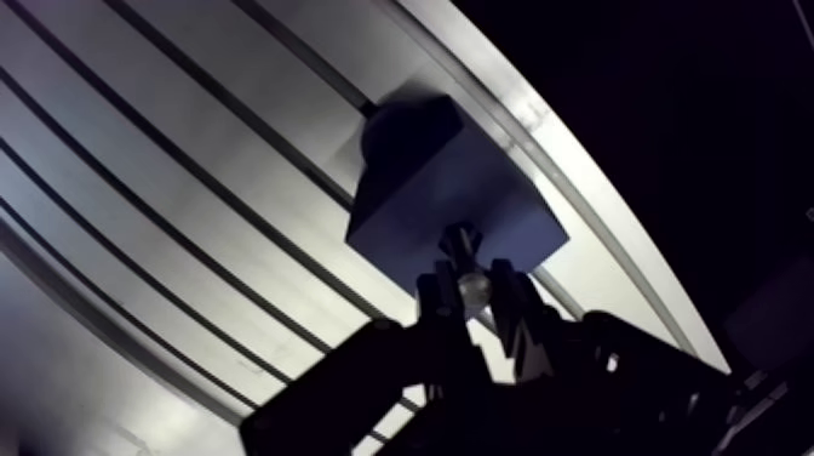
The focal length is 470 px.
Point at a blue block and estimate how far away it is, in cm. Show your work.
Pixel: (424, 182)
Edges: (378, 268), (499, 147)
Apparent size = √((499 − 378)² + (268 − 147)²) = 171 px
Physical size ≈ 7.6 cm
Distance from the camera = focal length × physical size ÷ apparent size = 470 × 7.6 ÷ 171 = 20.9 cm
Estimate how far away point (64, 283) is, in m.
0.32
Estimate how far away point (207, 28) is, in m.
0.23
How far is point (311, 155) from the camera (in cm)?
26.4
